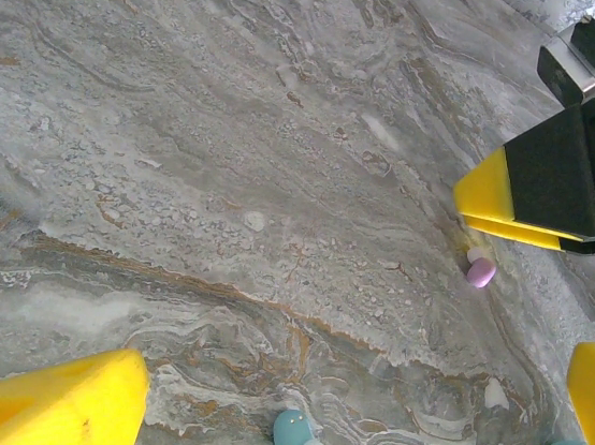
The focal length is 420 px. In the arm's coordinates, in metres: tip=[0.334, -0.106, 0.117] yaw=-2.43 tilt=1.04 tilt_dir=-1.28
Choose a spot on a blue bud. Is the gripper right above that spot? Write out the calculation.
Blue bud: at (292, 434)
Going straight down, the gripper lands at: (211, 391)
Offset right in the image: about 0.030 m
Offset up in the image: about -0.015 m
Image right, in the arm's axes = (cos(yaw), sin(yaw)) = (cos(-2.43), sin(-2.43)) = (-0.757, -0.653)
Image up, in the arm's axes = (-sin(yaw), cos(yaw)) = (0.653, -0.757)
Move = offset right * image right + offset up * image up = 0.030 * (-0.757, -0.653) + (-0.015) * (0.653, -0.757) = (-0.033, -0.008) m
Goal = tip + move = (0.334, -0.106) + (-0.033, -0.008) = (0.301, -0.114) m
Length of the move = sqrt((-0.033)^2 + (-0.008)^2) = 0.034 m
Lined up (within 0.02 m)? 0.034 >= 0.02, so no
